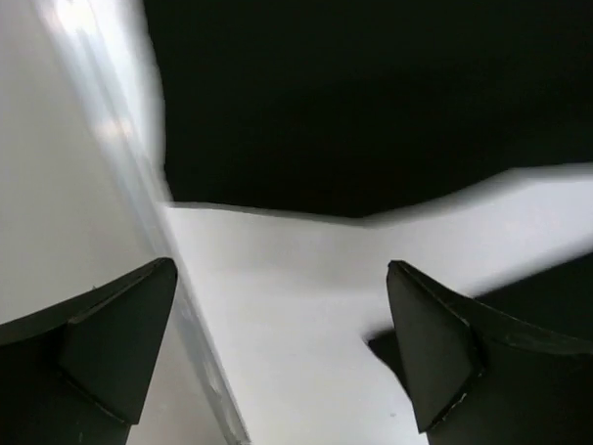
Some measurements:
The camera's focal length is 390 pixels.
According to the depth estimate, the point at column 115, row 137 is 11 inches from the camera.
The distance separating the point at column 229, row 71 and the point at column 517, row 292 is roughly 10 inches.
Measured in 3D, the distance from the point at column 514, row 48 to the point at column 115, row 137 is 11 inches.
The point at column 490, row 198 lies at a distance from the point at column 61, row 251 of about 12 inches.
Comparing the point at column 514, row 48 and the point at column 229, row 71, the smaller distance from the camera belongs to the point at column 514, row 48.
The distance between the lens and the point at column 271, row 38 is 9 inches.
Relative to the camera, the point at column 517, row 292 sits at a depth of 11 inches.
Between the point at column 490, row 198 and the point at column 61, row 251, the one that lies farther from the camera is the point at column 61, row 251.
